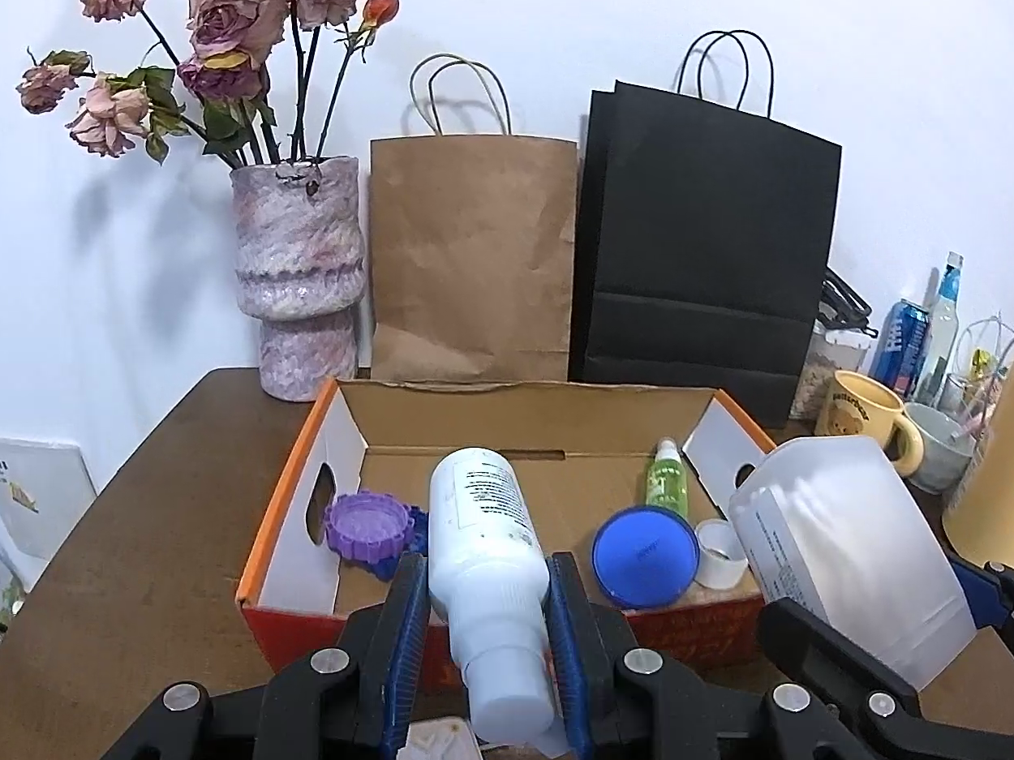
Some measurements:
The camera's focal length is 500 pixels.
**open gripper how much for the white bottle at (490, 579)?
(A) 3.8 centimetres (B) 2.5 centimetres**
B

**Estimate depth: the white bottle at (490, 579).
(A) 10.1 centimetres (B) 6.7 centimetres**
A

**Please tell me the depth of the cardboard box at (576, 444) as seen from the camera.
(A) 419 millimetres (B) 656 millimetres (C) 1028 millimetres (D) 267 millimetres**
A

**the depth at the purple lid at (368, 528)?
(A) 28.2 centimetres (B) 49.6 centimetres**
A

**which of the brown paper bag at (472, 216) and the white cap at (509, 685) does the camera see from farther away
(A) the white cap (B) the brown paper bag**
B

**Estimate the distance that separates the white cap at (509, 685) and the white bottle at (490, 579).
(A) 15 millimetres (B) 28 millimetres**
B

